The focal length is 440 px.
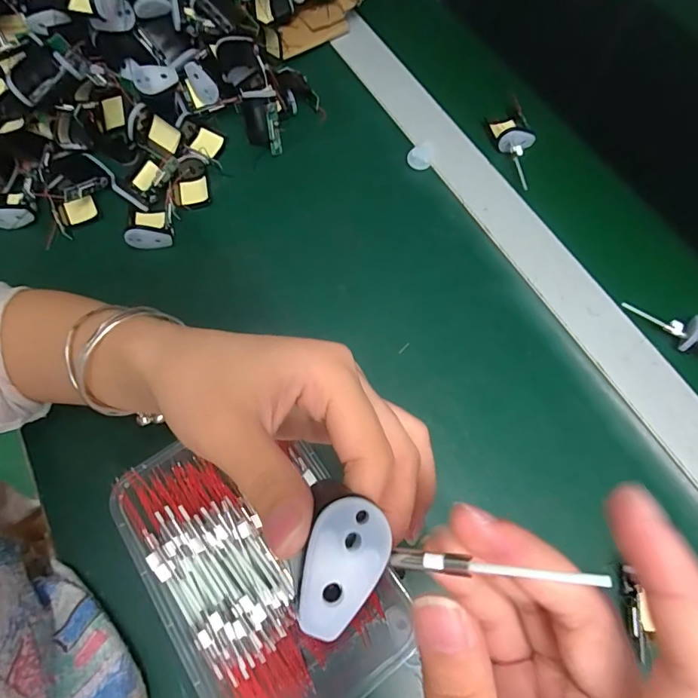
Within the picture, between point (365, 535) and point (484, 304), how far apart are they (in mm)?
272

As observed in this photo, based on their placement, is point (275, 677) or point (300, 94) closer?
point (275, 677)

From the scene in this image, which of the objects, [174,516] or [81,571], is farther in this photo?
[81,571]

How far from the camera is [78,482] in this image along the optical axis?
1.013 feet

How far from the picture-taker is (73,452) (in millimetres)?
313

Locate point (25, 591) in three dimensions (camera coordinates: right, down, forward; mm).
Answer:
(-182, 136, 248)

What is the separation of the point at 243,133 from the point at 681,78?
3.122 feet

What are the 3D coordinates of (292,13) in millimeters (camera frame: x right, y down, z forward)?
(-58, -348, 458)

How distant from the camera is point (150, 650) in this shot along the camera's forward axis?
0.901ft

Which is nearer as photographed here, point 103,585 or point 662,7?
point 103,585

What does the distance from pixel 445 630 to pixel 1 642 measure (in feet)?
0.767

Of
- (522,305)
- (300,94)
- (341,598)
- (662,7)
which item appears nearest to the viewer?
(341,598)

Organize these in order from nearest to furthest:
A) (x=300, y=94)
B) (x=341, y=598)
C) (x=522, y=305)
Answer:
1. (x=341, y=598)
2. (x=522, y=305)
3. (x=300, y=94)

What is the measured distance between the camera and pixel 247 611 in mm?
241

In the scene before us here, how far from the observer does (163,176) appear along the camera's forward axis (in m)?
0.377

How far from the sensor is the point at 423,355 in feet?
1.132

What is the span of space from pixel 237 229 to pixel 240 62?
6.05 inches

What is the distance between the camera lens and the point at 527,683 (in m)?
0.134

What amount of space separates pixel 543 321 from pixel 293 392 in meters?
0.267

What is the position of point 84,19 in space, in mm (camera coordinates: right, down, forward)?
(-211, -262, 351)

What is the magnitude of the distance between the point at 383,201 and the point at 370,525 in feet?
1.065

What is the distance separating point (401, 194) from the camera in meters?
0.397

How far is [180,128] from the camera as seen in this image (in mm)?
393
